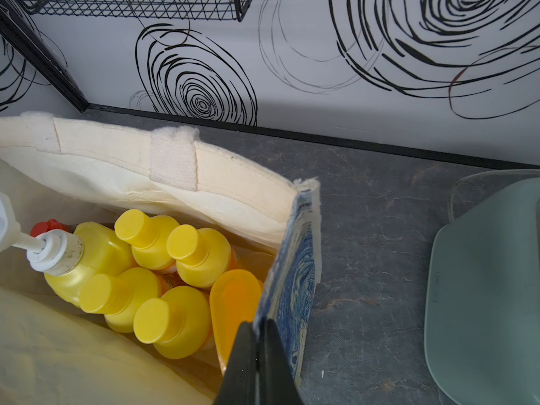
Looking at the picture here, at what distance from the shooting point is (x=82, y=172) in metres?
0.206

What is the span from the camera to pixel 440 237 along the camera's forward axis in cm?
36.7

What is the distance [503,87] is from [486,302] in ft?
1.011

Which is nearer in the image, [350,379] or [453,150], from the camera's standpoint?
[350,379]

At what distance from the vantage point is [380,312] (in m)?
0.360

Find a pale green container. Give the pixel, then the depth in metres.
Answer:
(502, 281), 0.231 metres

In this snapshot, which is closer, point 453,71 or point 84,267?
point 84,267

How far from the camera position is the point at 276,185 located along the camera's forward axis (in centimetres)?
13.5

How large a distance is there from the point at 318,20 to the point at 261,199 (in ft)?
1.121

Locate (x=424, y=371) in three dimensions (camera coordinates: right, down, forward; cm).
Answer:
(20.8, 21.4, 32.6)

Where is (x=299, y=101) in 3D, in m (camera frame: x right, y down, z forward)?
(0.060, -0.198, 0.485)

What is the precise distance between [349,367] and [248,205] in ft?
1.018

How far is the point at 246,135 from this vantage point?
534mm

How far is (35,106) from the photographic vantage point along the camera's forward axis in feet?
1.897

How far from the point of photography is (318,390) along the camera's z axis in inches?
12.85

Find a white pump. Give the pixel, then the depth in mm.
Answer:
(62, 251), 185 mm

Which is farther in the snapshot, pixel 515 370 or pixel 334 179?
pixel 334 179

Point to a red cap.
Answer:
(48, 226)

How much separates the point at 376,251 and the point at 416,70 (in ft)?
0.908

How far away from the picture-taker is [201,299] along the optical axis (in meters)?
0.198
